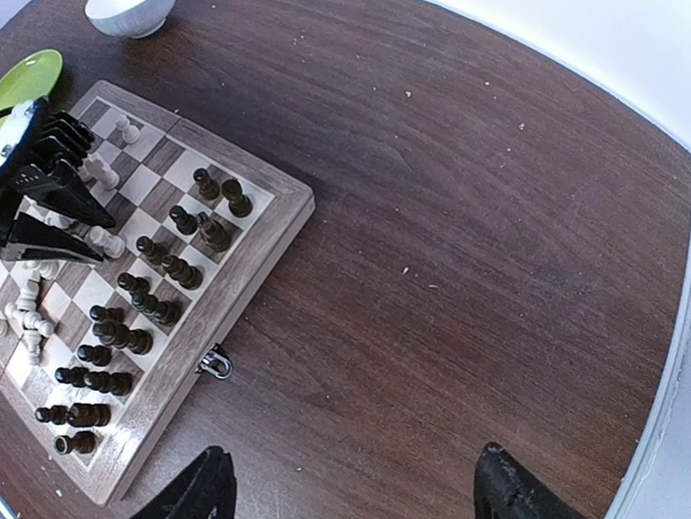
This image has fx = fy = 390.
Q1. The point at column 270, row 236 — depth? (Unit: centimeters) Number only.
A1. 26.7

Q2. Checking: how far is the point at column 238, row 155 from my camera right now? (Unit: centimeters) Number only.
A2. 28.8

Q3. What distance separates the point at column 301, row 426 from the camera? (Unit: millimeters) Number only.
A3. 248

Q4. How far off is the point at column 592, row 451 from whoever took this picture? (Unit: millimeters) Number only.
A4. 235

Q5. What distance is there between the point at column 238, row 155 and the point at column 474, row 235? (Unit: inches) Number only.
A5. 7.6

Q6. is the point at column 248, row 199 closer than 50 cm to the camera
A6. Yes

